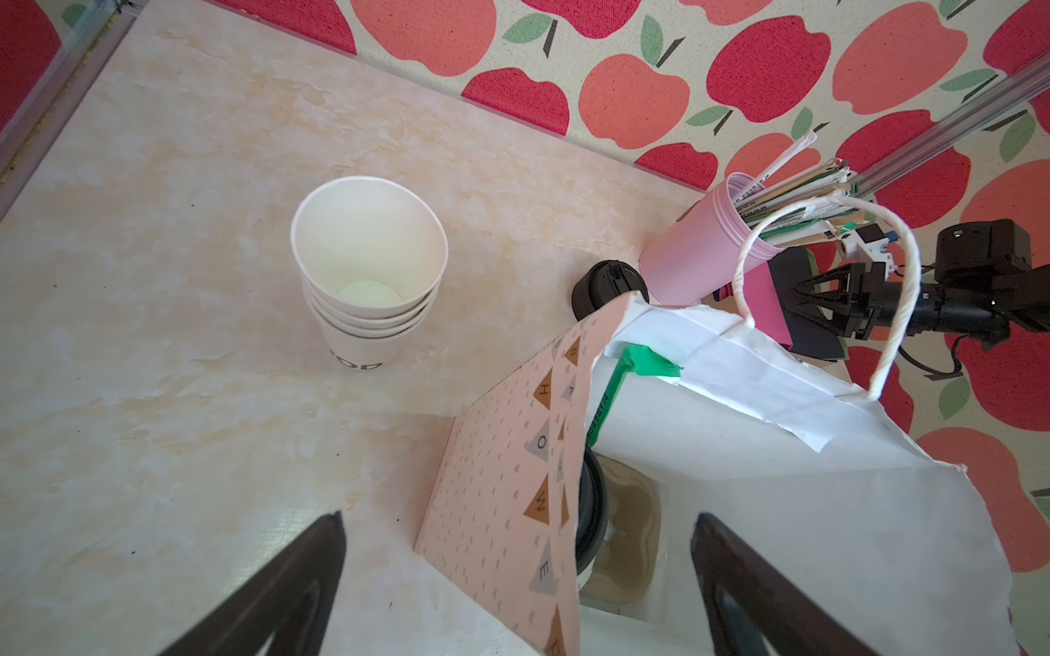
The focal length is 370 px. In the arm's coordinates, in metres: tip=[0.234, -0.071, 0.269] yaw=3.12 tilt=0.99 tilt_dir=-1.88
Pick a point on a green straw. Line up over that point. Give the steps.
Green straw: at (611, 397)
Spot straight below the gripper: (393, 521)
Error right in the image ≈ 0.076 m
Error up in the image ≈ 0.055 m
Image right, in the arm's axes = (cos(yaw), sin(yaw)) = (cos(3.12), sin(3.12)) = (-1.000, 0.022)
Image up, in the arm's axes = (-sin(yaw), cos(yaw)) = (-0.022, -1.000)
Move = error right × image right + error up × image up = 0.076 × (-1.000, 0.022) + 0.055 × (-0.022, -1.000) = (-0.077, -0.053) m
New position = tip + move = (0.234, -0.071) + (-0.077, -0.053) = (0.157, -0.124) m
Length of the move = √((-0.077)² + (-0.053)²) = 0.093 m
Lined up already (within 0.02 m)? 0.093 ≥ 0.02, so no
